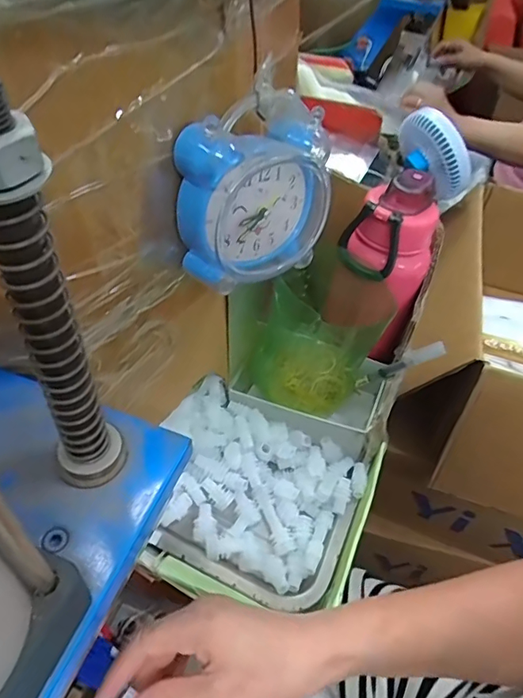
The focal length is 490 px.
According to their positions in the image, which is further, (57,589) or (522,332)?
(522,332)

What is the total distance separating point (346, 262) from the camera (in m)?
0.47

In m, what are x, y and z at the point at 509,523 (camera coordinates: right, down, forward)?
(0.393, 0.277, 0.782)

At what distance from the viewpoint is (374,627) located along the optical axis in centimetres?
30.0

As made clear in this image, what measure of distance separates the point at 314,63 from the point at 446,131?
0.56 meters

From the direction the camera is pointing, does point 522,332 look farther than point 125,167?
Yes

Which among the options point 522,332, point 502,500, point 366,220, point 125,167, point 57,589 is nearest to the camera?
point 57,589

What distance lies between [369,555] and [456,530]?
212mm

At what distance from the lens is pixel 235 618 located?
11.30 inches

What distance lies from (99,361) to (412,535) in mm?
797

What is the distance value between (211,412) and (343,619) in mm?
225

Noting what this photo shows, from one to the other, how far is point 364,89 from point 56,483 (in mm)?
1191

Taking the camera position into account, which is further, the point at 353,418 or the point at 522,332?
the point at 522,332

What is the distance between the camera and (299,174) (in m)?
0.31

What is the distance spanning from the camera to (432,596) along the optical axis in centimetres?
33.1

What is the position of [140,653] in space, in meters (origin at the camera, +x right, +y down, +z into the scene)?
(-0.071, 0.179, 0.290)

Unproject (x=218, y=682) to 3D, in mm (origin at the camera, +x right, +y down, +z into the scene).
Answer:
(-24, 186, 275)

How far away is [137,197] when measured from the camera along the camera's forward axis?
0.880 feet

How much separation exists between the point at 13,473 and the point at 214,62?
253 mm

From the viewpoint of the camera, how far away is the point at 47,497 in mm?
226

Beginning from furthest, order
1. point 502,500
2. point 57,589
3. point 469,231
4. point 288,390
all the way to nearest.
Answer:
1. point 469,231
2. point 502,500
3. point 288,390
4. point 57,589

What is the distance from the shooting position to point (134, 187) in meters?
0.26

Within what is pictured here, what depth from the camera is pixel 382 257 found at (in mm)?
465
